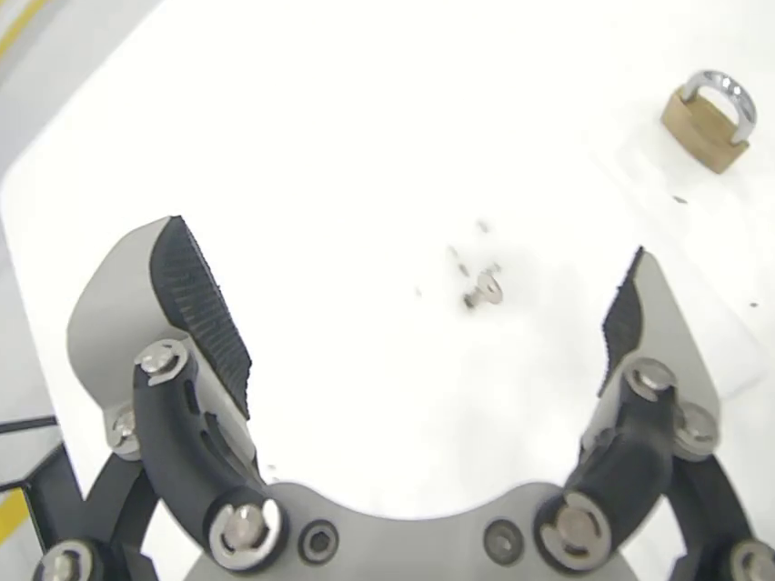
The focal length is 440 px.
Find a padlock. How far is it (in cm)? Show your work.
Pixel: (714, 140)
Opposite edges: (682, 86), (745, 149)
Span in pixels = √((745 - 682)² + (149 - 86)²) = 89 px
True span ≈ 4.2 cm
Distance from the camera = focal length · true span / span in pixels = 440 · 4.2 / 89 = 20.8 cm
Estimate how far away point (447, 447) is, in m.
0.244
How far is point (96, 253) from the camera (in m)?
0.357
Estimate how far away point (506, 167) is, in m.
0.266
